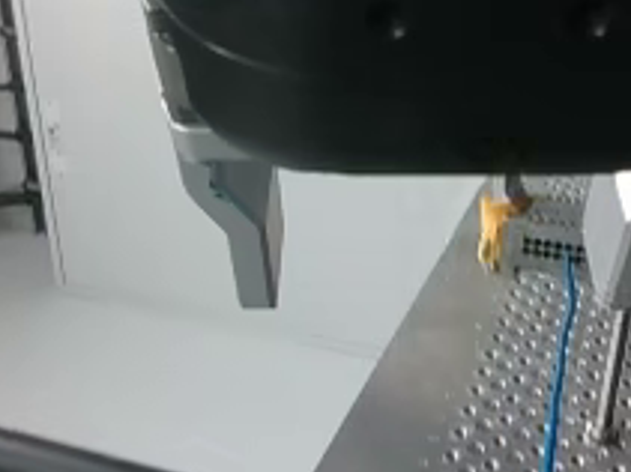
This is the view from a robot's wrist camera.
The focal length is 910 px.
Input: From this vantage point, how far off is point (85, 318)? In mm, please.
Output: 1883 mm.
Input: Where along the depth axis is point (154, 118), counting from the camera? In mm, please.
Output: 1700 mm.
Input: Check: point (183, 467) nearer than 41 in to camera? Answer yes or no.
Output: No.
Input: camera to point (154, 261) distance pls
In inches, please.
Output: 72.9 in.
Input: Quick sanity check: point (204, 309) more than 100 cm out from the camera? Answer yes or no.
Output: Yes.
